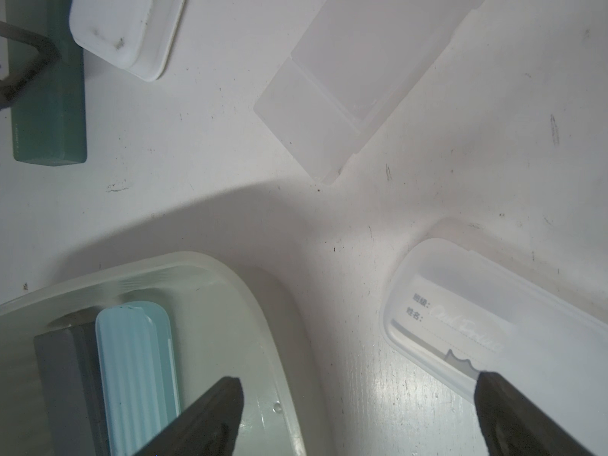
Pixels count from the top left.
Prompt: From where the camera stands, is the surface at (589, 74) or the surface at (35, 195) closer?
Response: the surface at (589, 74)

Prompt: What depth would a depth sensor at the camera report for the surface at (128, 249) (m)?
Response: approximately 0.271 m

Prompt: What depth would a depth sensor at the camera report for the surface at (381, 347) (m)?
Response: approximately 0.174 m

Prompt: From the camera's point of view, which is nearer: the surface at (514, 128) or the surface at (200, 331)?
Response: the surface at (514, 128)

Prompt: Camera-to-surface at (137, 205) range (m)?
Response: approximately 0.265 m

